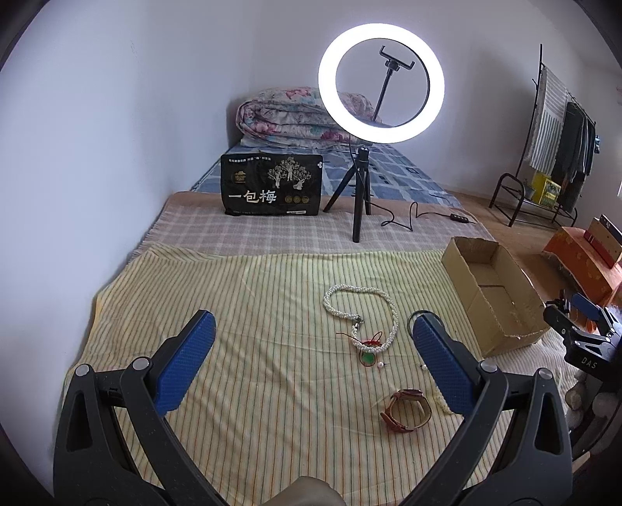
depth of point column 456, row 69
1.188 meters
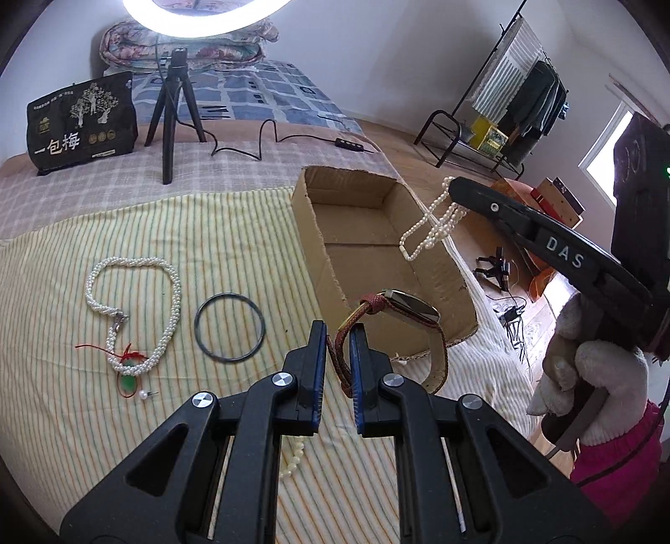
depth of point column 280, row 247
0.301 meters
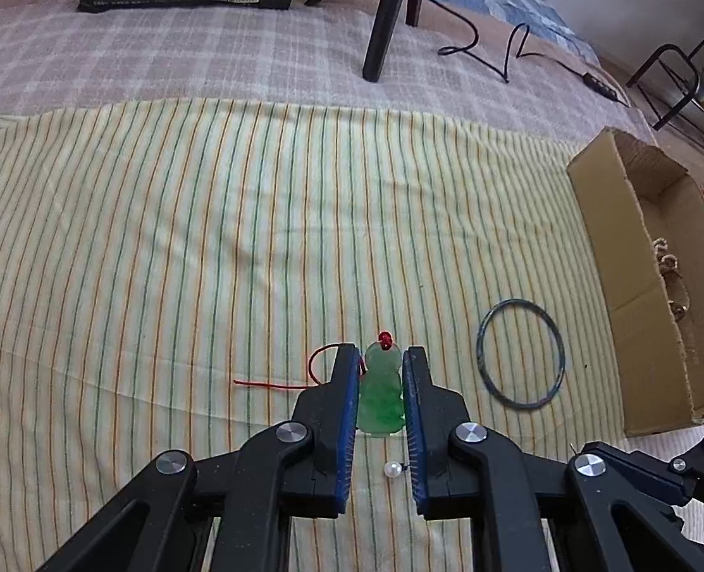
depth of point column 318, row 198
0.224 meters
